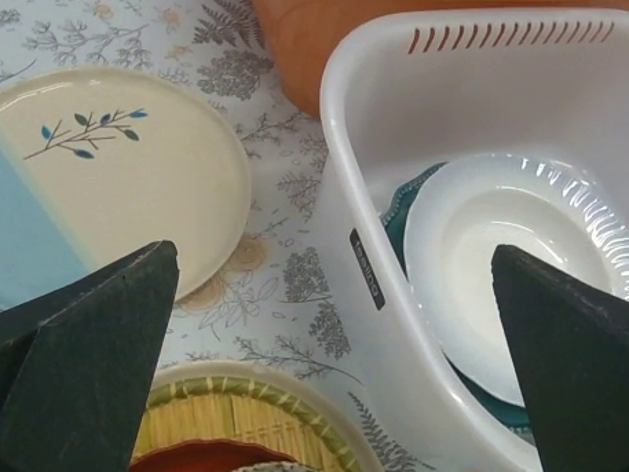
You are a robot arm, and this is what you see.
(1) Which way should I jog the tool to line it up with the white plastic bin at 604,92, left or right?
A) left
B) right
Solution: B
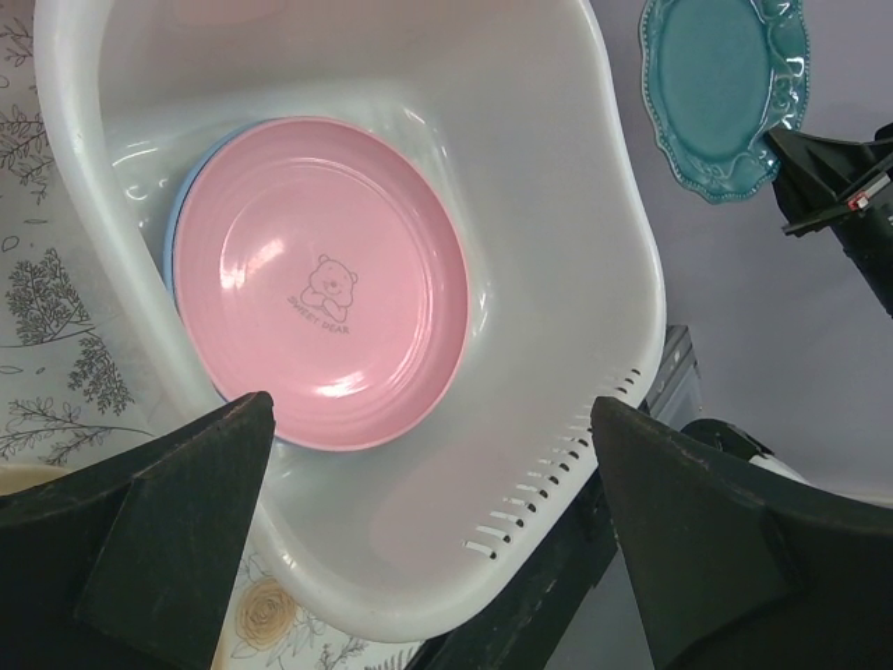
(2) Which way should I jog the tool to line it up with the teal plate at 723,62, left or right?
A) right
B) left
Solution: A
